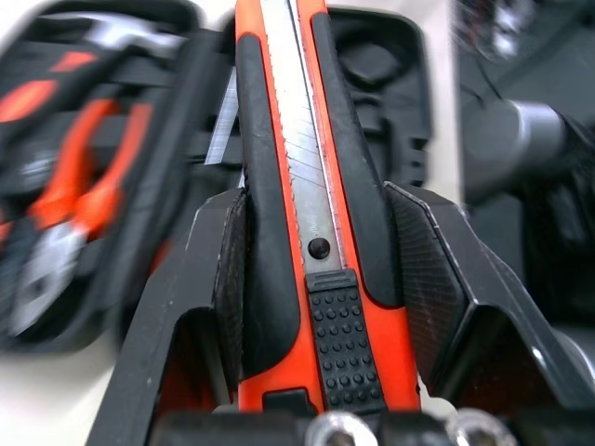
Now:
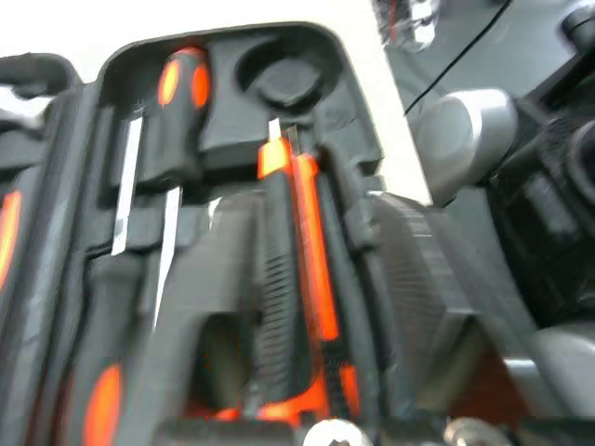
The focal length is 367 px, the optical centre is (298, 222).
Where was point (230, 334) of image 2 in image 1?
on the gripper
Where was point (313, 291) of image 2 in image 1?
hidden
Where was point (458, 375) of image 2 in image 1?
on the gripper
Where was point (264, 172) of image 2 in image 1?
hidden
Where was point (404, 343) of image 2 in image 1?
on the gripper
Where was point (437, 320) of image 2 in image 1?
on the gripper
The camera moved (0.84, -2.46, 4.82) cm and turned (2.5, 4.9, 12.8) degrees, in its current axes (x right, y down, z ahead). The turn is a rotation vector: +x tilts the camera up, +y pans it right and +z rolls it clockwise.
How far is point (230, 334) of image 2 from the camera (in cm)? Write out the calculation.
Same point in image 1: it moves with the camera, so can't triangulate
Depth by eye ≈ 6.2 cm
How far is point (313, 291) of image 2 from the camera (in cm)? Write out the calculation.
Same point in image 1: hidden, so can't triangulate
Depth by eye ≈ 13.1 cm
